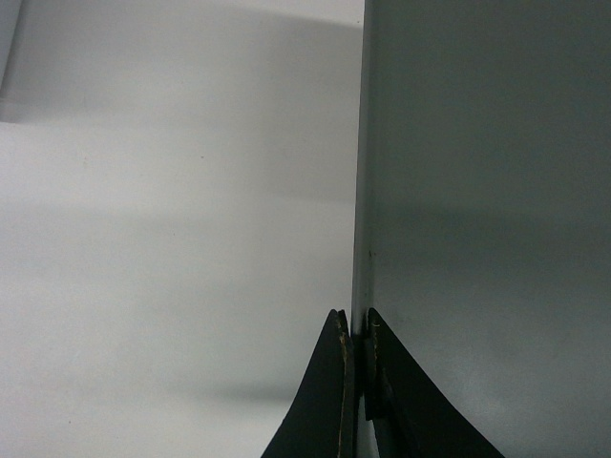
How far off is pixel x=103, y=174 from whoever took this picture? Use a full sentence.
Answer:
Pixel x=103, y=174 is at a depth of 22 centimeters.
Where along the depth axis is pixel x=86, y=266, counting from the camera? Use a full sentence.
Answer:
Pixel x=86, y=266 has a depth from the camera of 21 centimeters.
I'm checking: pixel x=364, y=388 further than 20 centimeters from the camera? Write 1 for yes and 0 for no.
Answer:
0
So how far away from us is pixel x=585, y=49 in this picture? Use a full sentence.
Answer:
From the lens, pixel x=585, y=49 is about 13 centimeters away.
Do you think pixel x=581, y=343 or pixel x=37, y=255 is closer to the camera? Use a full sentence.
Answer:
Of the two, pixel x=581, y=343 and pixel x=37, y=255, the one nearest the camera is pixel x=581, y=343.
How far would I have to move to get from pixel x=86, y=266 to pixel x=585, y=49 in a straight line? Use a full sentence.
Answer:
The distance separating pixel x=86, y=266 and pixel x=585, y=49 is roughly 25 centimeters.
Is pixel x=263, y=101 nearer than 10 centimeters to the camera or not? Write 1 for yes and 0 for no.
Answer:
0
